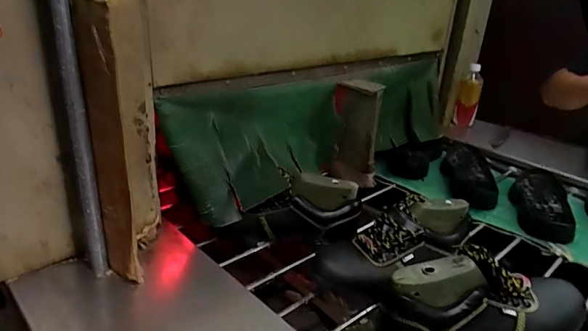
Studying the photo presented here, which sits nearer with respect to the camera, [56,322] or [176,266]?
[56,322]

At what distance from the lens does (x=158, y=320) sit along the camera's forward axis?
20.43 inches

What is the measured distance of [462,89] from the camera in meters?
1.230

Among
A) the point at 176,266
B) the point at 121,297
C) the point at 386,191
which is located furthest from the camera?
the point at 386,191

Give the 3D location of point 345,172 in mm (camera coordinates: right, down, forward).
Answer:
(108, 15, 892)

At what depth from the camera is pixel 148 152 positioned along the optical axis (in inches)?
23.25

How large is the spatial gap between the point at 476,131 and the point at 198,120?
3.112ft

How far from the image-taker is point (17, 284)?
550mm

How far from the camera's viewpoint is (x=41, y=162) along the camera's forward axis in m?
0.528

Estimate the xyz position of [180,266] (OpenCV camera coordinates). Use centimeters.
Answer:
(-16.6, 14.7, 61.4)

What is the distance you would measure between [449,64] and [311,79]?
554mm

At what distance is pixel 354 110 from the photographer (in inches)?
33.70

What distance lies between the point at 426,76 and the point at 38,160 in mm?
958

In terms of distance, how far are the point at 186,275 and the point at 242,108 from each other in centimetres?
29.9

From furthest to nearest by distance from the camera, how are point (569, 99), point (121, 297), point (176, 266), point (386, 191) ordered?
1. point (569, 99)
2. point (386, 191)
3. point (176, 266)
4. point (121, 297)

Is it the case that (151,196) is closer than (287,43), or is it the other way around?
(151,196)

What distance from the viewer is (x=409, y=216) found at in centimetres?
63.2

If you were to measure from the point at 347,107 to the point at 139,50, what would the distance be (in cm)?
45.5

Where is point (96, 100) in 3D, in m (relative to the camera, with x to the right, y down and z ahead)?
(-0.217, -0.071, 0.463)

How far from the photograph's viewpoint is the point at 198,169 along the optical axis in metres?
0.675

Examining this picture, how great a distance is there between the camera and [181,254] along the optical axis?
63.2 centimetres

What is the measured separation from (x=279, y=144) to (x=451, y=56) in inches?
25.65
